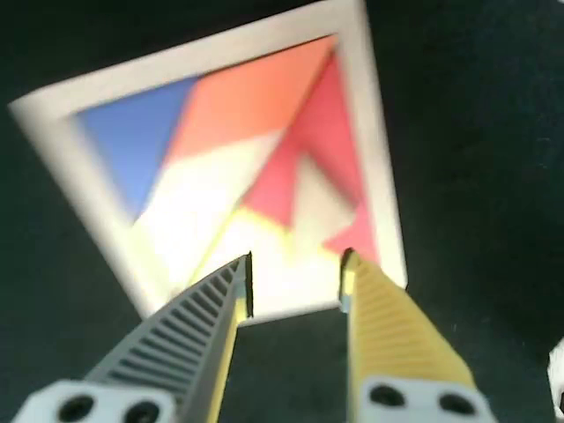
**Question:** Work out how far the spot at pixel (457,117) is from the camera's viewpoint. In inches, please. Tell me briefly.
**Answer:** Looks like 5.8 inches.

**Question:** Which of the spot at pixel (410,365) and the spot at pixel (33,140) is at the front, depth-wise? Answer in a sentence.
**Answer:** The spot at pixel (410,365) is in front.

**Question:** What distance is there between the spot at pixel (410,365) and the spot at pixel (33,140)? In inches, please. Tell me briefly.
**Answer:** About 5.9 inches.

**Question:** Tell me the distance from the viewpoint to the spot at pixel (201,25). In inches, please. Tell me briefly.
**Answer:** About 5.2 inches from the camera.

